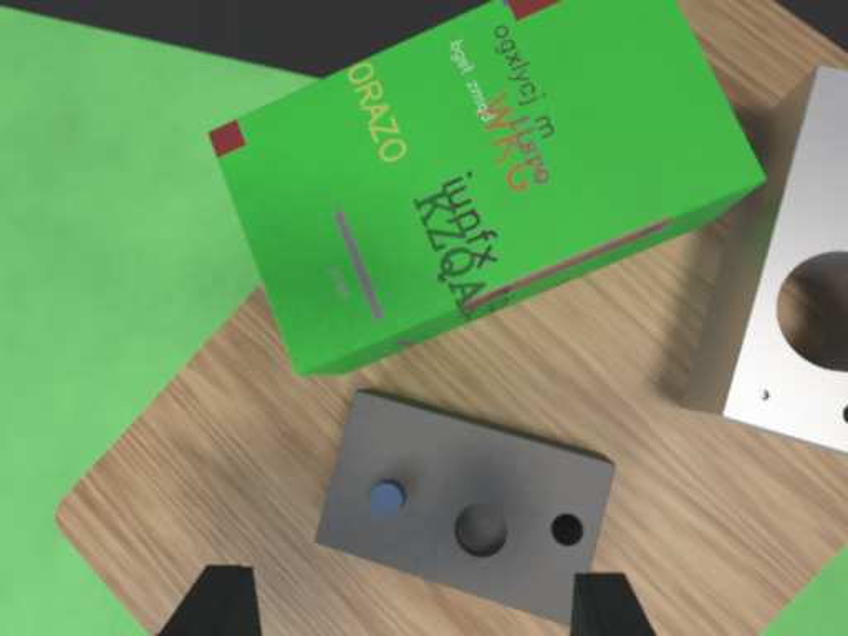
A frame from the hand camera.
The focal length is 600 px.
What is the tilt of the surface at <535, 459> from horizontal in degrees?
0°.

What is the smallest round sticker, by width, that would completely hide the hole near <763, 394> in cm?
0.4cm.

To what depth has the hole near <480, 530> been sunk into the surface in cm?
0.8cm.

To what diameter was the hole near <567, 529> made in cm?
1.2cm.

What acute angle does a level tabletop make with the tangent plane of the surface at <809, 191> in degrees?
0°.

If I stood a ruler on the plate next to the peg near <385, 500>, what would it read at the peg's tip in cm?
1.0cm.

